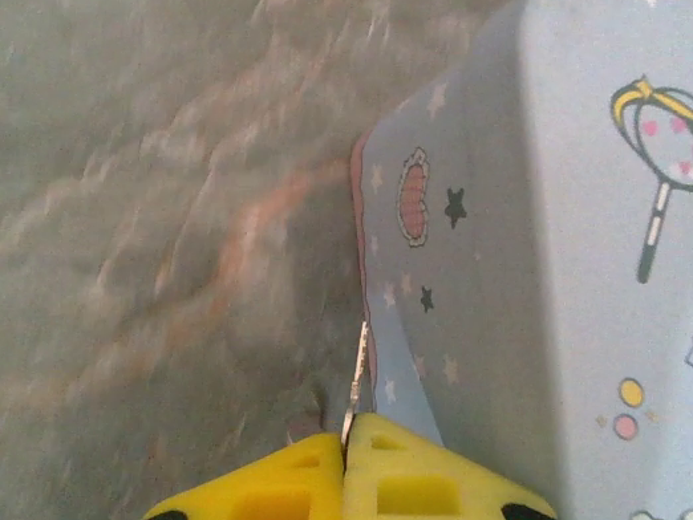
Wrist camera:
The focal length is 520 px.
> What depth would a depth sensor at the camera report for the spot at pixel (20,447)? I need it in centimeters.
Roughly 11 centimetres
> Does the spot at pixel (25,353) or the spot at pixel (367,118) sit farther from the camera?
The spot at pixel (367,118)
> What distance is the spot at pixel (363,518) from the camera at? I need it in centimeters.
Roughly 6 centimetres
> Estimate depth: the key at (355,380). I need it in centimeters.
Roughly 13 centimetres
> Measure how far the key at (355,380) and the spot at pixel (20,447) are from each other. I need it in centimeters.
Roughly 8 centimetres
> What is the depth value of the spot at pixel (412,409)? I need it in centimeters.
Roughly 10 centimetres
